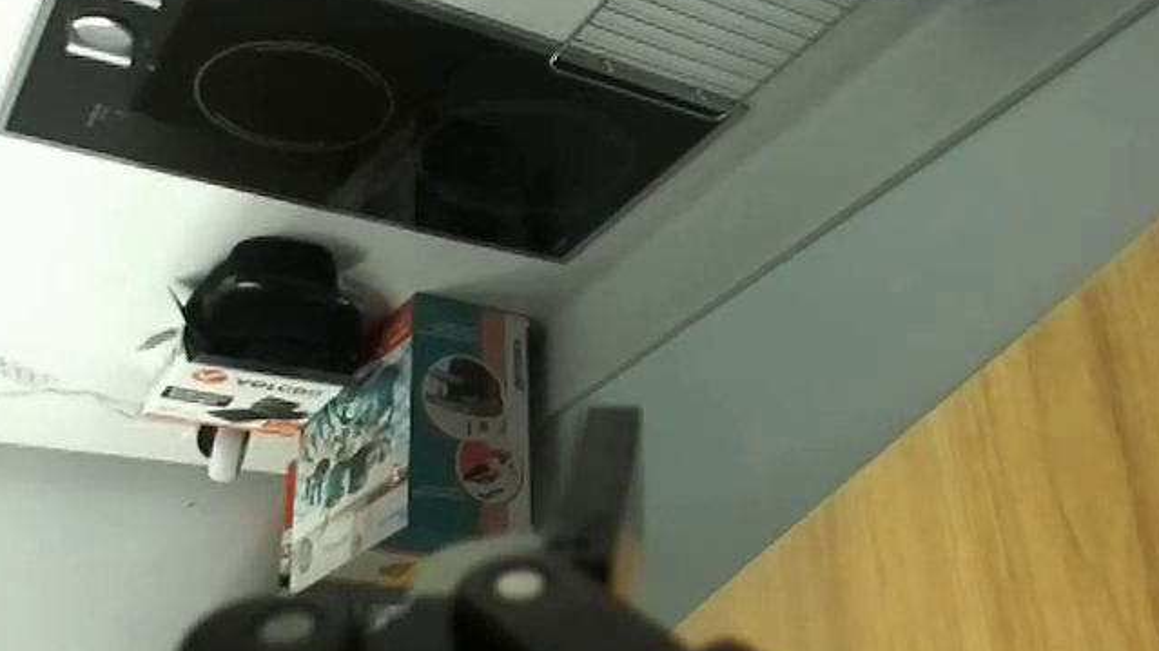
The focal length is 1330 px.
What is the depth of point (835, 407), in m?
1.034
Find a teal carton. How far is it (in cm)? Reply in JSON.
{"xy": [414, 446], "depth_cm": 126.4}
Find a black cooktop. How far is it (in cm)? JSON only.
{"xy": [245, 71], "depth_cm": 99.8}
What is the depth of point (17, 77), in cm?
98.3
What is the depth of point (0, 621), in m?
1.564
